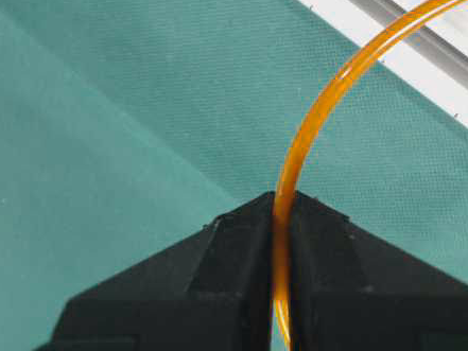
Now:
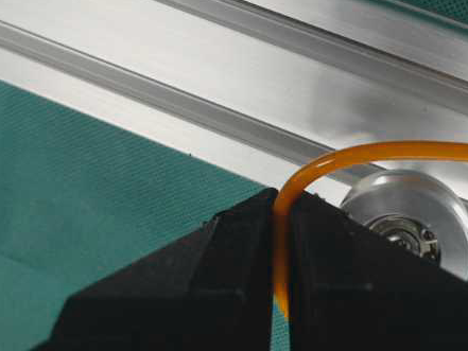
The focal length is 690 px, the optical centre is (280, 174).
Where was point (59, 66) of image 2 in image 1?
out of view
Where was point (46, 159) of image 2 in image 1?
out of view
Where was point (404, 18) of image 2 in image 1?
out of view
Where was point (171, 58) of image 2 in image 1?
out of view
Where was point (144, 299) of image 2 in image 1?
on the gripper
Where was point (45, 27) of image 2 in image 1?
out of view
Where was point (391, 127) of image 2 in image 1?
out of view
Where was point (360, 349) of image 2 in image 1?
on the gripper
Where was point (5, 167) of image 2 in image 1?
out of view
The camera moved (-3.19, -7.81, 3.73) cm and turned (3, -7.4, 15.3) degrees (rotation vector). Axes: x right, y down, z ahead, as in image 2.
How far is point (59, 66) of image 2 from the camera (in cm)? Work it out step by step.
Same point in image 1: out of view, so can't triangulate
Depth ≈ 19.5 cm
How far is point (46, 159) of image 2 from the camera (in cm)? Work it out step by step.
Same point in image 1: out of view, so can't triangulate
Depth ≈ 23.9 cm
